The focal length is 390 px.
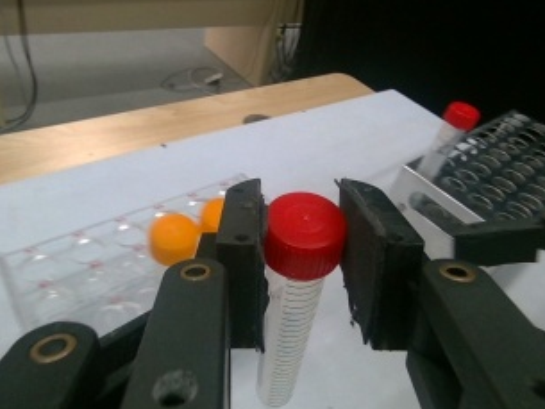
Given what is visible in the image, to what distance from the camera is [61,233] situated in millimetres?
292

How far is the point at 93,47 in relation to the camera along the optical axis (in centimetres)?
204.2

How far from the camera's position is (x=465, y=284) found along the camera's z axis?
0.067 meters

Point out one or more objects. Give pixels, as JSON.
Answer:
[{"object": "red-capped tube", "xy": [295, 295]}]

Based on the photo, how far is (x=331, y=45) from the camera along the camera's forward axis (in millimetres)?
1446

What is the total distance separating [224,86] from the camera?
6.543 feet

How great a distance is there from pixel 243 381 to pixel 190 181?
0.193 meters

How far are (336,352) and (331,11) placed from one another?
1.399m

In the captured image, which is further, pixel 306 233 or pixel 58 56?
pixel 58 56

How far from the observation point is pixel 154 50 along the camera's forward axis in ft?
7.064

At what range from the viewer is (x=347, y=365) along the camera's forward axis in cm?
26.4

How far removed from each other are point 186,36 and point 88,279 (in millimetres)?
2497

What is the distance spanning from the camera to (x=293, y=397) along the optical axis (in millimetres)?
240

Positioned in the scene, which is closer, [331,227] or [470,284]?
[470,284]

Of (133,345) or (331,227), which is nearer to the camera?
(133,345)

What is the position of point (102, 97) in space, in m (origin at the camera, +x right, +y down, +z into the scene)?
(-0.759, -0.479, 1.706)

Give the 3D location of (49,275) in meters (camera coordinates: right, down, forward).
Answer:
(-0.111, 0.035, 0.188)

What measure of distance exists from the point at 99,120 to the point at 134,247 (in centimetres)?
28.7
